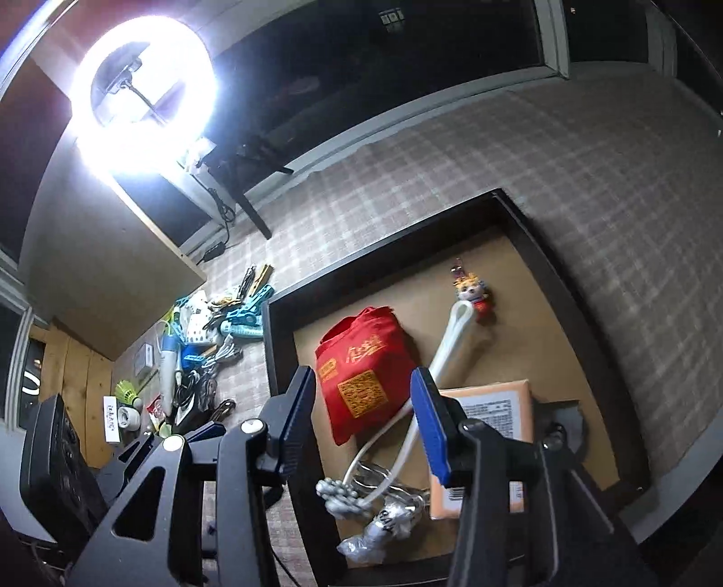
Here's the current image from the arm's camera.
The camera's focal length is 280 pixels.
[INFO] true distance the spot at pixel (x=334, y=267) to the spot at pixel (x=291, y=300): 2.8 inches.
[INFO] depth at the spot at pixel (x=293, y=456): 2.9 inches.
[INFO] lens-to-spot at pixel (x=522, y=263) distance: 10.7 inches.
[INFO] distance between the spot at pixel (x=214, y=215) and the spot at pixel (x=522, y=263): 22.2 inches.
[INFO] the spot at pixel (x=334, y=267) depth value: 12.4 inches.
